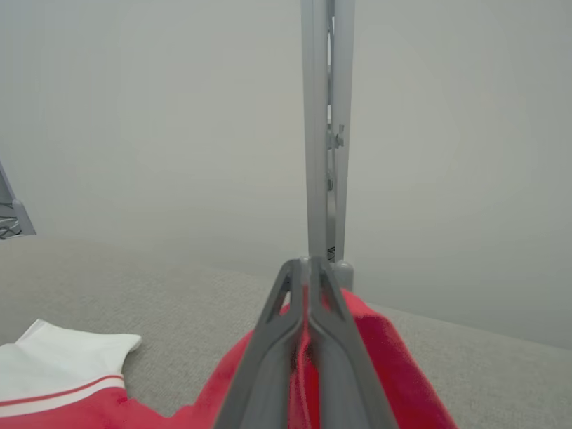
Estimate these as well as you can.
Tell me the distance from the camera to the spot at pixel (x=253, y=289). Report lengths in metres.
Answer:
0.405 meters from the camera.
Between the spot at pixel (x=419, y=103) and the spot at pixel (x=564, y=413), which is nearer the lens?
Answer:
The spot at pixel (x=564, y=413) is closer to the camera.
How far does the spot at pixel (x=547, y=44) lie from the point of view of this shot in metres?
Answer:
Maybe 0.407 meters.
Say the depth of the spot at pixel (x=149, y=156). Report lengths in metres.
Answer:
About 0.779 meters from the camera.
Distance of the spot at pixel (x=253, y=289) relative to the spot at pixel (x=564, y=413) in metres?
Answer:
0.308 meters or so.
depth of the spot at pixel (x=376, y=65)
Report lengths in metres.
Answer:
It's 0.511 meters away.
